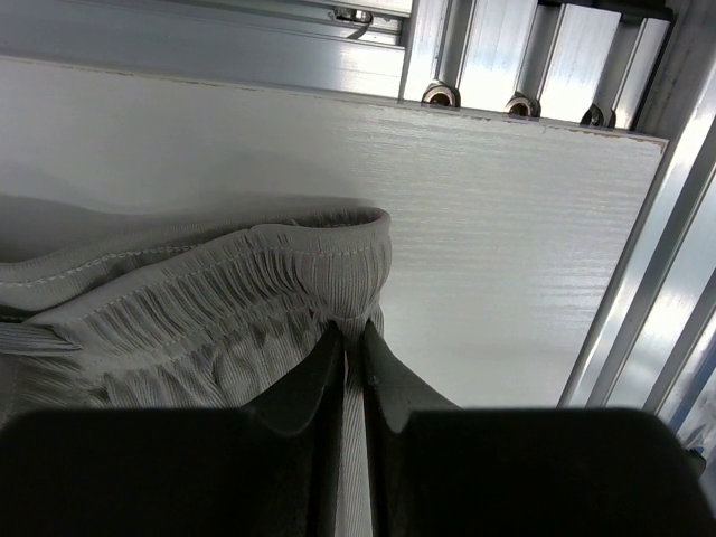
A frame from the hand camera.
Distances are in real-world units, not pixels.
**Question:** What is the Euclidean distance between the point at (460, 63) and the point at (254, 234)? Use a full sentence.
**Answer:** Between the point at (460, 63) and the point at (254, 234), the distance is 9 cm.

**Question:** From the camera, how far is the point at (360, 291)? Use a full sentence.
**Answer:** The camera sees the point at (360, 291) at a depth of 15 cm.

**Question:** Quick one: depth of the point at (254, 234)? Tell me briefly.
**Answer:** The point at (254, 234) is at a depth of 14 cm.

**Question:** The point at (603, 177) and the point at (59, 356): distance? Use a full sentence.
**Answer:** In the real scene, the point at (603, 177) and the point at (59, 356) are separated by 19 cm, point to point.

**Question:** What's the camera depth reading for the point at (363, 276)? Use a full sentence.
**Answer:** The point at (363, 276) appears at a camera distance of 15 cm.

